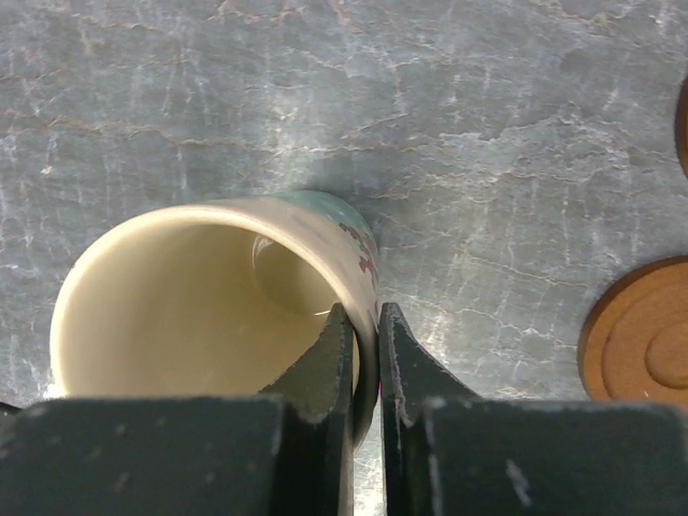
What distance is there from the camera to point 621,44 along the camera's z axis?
0.216 metres

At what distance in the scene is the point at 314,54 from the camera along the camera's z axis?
23.7 centimetres

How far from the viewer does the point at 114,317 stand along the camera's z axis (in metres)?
0.145

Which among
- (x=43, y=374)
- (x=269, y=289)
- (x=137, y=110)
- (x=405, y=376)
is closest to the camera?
(x=405, y=376)

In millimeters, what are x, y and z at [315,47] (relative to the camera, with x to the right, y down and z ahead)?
(-14, -106, 236)

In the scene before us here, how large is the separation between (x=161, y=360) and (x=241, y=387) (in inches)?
1.30

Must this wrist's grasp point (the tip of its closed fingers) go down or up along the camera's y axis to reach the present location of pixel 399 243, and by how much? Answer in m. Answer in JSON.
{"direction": "up", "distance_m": 0.026}

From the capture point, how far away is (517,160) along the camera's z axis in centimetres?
23.5

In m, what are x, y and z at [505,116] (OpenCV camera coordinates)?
(0.082, -0.072, 0.231)

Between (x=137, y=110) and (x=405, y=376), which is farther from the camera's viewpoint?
(x=137, y=110)

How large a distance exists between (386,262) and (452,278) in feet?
0.123

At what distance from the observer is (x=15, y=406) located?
0.318 m

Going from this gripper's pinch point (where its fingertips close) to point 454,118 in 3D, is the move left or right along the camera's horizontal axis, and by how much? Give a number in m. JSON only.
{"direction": "right", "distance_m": 0.048}

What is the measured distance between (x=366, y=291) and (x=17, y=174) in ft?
0.798

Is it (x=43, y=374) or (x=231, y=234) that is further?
(x=43, y=374)

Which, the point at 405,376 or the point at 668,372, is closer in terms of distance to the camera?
the point at 405,376

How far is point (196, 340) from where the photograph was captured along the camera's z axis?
0.594ft

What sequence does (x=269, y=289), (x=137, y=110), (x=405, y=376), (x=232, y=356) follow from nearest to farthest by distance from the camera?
(x=405, y=376) → (x=232, y=356) → (x=269, y=289) → (x=137, y=110)

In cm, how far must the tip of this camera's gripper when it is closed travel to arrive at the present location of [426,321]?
12.2

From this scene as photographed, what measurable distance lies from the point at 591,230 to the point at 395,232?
0.344ft

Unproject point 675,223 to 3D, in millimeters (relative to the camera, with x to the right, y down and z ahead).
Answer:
(174, -18, 231)

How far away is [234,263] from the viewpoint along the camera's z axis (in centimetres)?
21.2

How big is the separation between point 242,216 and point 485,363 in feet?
0.640

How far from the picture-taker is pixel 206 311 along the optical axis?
19.0cm

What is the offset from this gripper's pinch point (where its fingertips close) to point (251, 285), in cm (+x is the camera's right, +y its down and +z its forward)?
(-5.3, -0.5, 7.6)

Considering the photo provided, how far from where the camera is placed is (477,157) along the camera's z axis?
0.238m
